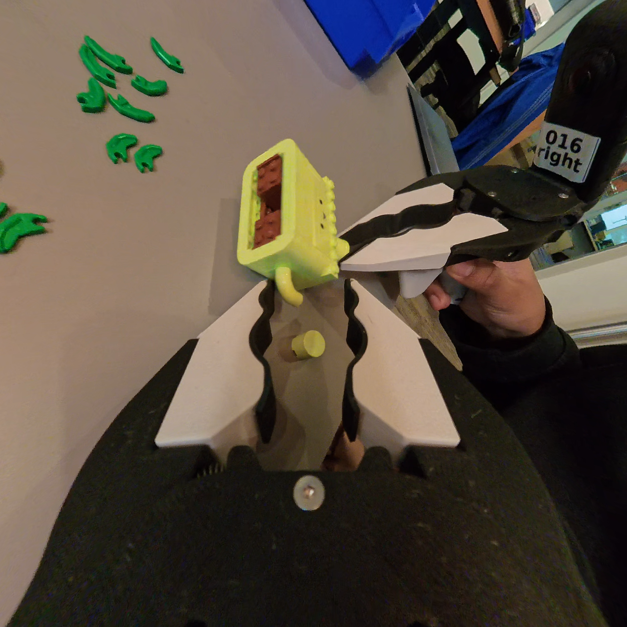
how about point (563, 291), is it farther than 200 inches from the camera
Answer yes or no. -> no
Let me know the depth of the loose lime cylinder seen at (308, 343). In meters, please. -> 0.150 meters or so.
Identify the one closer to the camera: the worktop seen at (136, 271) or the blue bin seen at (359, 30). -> The worktop is the nearer one.
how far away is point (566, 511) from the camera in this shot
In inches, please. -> I'd say 7.1 inches.
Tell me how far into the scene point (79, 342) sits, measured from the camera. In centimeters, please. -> Its depth is about 9.9 centimeters.
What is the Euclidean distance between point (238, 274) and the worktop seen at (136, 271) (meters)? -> About 0.048 meters apart.
